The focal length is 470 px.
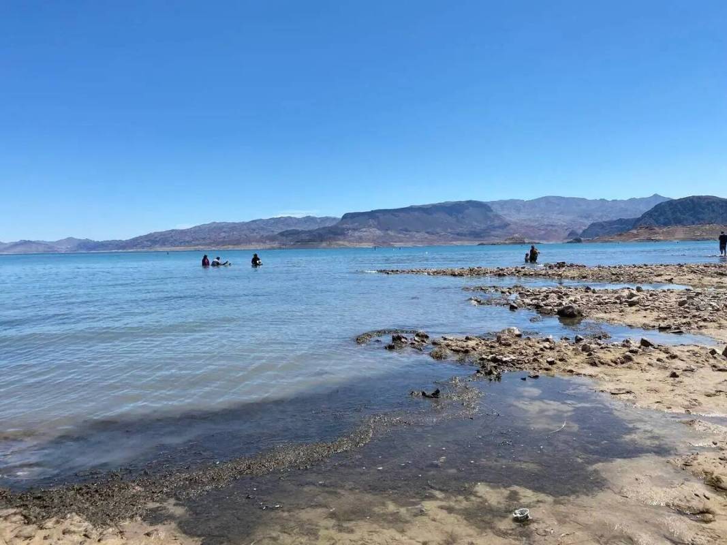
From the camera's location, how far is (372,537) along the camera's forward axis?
4.61 metres

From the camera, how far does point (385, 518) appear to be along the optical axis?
4938mm

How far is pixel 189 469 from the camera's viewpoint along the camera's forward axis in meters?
6.29

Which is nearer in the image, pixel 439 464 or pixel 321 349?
pixel 439 464

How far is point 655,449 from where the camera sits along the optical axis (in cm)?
635

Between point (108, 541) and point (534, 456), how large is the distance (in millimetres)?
5098

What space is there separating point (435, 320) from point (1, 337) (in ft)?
50.6

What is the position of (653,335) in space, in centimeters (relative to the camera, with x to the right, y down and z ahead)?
(835, 182, 1348)

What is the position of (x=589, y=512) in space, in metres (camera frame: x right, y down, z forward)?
(2.37, 2.53, 4.92)

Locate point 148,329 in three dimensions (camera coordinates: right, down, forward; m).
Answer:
(-7.84, 2.08, 17.08)

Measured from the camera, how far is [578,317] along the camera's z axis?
55.9 ft

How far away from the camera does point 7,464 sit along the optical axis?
659cm

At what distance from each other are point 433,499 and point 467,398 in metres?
3.62

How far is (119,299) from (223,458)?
2473 cm

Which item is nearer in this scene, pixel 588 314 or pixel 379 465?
pixel 379 465

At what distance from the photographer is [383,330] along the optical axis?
625 inches

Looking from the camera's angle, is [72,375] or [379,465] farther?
[72,375]

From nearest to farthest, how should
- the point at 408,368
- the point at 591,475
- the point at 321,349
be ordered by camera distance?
the point at 591,475 → the point at 408,368 → the point at 321,349

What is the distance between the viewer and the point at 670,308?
17.0 m

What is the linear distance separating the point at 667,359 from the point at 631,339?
2433 millimetres

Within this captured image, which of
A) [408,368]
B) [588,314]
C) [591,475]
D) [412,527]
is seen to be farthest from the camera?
[588,314]

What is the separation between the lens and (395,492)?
5.47m

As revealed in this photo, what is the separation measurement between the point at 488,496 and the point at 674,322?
12.7m
